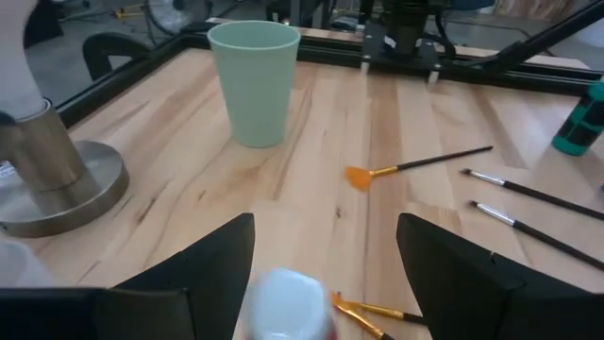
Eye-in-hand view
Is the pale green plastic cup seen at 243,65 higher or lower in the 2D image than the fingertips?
Higher
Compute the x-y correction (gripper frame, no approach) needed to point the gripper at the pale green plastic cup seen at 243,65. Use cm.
Left by 6.0 cm / up by 5.3 cm
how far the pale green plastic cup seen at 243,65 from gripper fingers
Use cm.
18.8 cm
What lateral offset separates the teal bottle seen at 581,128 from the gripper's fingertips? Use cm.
Right by 28.9 cm
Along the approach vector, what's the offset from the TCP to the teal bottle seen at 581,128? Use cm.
22.8 cm
